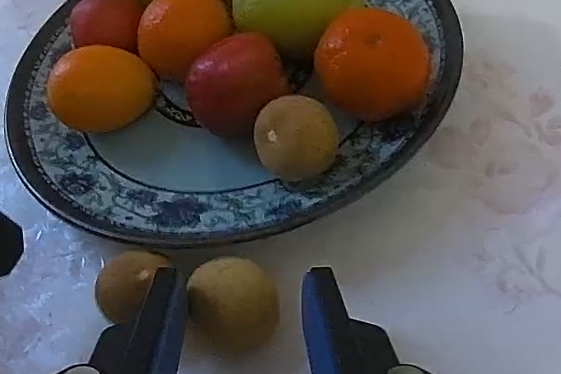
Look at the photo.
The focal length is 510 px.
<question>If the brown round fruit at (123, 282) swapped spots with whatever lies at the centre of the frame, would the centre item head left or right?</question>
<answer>Left.</answer>
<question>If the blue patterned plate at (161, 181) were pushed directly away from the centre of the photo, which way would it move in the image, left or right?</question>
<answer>Left.</answer>
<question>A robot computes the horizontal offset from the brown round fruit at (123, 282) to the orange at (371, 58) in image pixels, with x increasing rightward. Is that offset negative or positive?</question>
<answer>Positive.</answer>
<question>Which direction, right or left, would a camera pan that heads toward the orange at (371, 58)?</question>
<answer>Right.</answer>
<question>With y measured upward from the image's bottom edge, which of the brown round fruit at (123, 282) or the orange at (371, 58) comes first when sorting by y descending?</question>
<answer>The orange.</answer>
